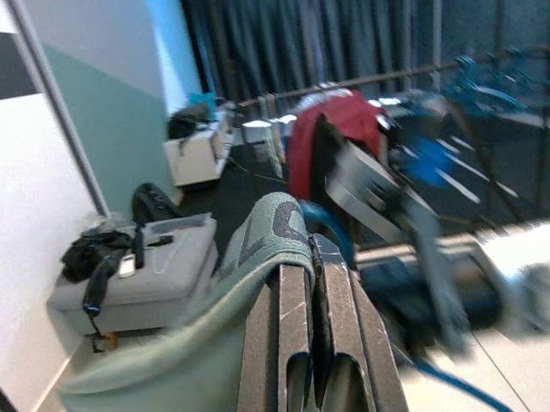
How much distance separates the camera from the point at (392, 317)?
[a] 215 mm
[b] 362 mm
Answer: a
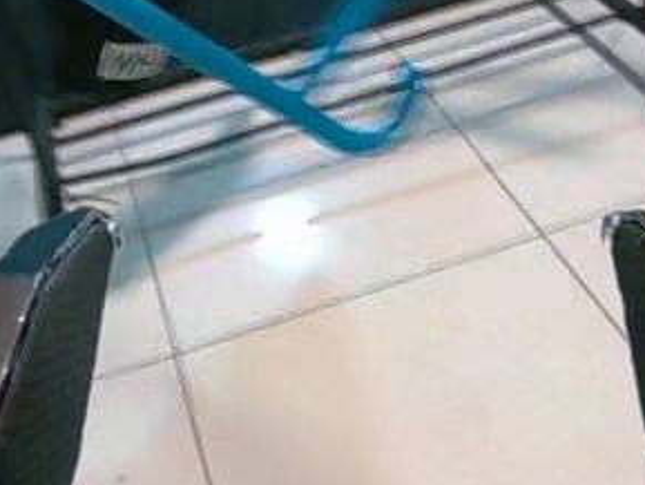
How much distance separates the camera from the point at (387, 276)?
[a] 1154 mm
[b] 5271 mm
[c] 540 mm
[d] 2467 mm
Answer: a
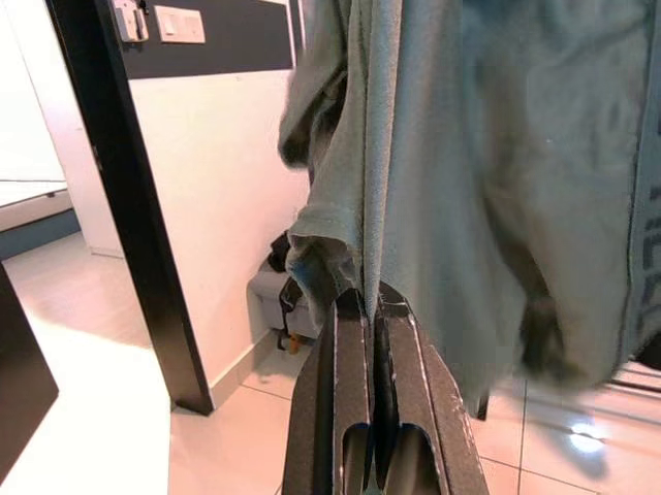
How much distance separates the camera from the point at (352, 112)?
[a] 26 mm
[b] 101 mm
[c] 51 mm
Answer: b
